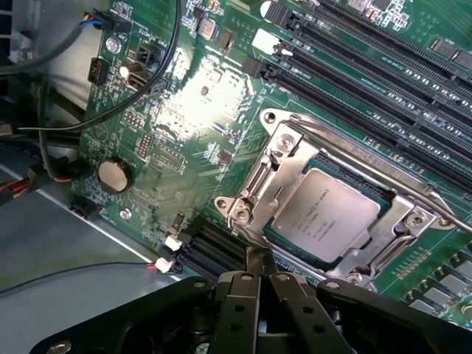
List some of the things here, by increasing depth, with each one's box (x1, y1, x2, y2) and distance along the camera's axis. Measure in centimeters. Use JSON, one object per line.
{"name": "black cable", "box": [0, 25, 83, 75], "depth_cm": 10.8}
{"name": "black RAM slot", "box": [311, 0, 472, 85], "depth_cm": 11.2}
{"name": "green motherboard", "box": [73, 0, 472, 300], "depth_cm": 11.4}
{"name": "black RAM slot", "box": [299, 24, 472, 125], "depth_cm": 11.6}
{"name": "black RAM slot", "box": [284, 48, 472, 166], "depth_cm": 12.3}
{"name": "black cable connector", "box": [86, 9, 132, 33], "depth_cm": 13.1}
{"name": "metal CPU socket bracket", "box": [215, 108, 455, 286], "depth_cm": 13.5}
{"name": "black cable", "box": [0, 262, 150, 297], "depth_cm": 15.2}
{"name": "black cable connector", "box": [27, 164, 52, 193], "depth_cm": 15.6}
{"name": "black cable", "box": [38, 76, 60, 181], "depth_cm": 15.6}
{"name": "white cable connector", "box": [164, 235, 183, 251], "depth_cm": 16.6}
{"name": "white cable connector", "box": [155, 257, 174, 274], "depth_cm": 17.5}
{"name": "black cable connector", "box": [63, 159, 93, 179], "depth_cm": 17.6}
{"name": "black cable", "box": [0, 135, 80, 150], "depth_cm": 19.1}
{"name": "black cable", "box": [49, 88, 86, 122], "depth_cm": 19.1}

